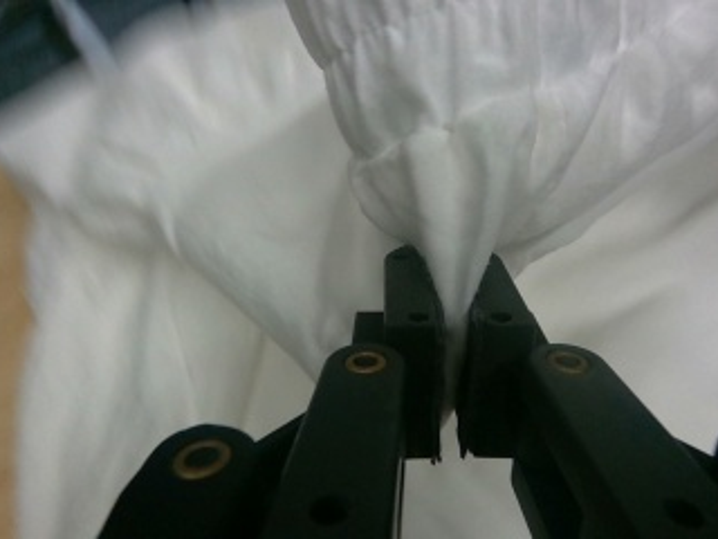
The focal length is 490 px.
**Question:** Estimate the camera's range to the surface at column 140, row 245. Answer in a sentence.
**Answer:** From the look of it, the surface at column 140, row 245 is 23.4 cm from the camera.

**Question:** Determine the distance from the surface at column 272, row 448 to the surface at column 573, row 266. Answer in a sentence.
**Answer:** The segment joining the surface at column 272, row 448 and the surface at column 573, row 266 has a length of 15.7 cm.

**Question:** Distance of the surface at column 573, row 266 from the lens? Answer in a sentence.
**Answer:** Relative to the camera, the surface at column 573, row 266 sits at a depth of 18.8 cm.

